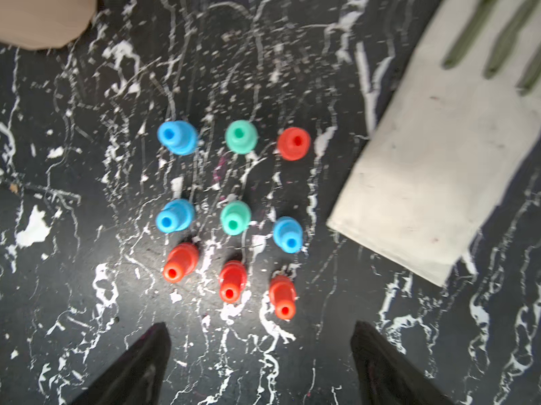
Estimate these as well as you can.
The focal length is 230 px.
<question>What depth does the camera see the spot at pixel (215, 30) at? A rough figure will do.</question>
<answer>20 centimeters</answer>
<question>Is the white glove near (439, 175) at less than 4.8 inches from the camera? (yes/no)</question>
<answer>no</answer>
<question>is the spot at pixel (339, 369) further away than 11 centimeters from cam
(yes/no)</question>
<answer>yes</answer>
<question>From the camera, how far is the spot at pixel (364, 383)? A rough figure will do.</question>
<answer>9 centimeters</answer>
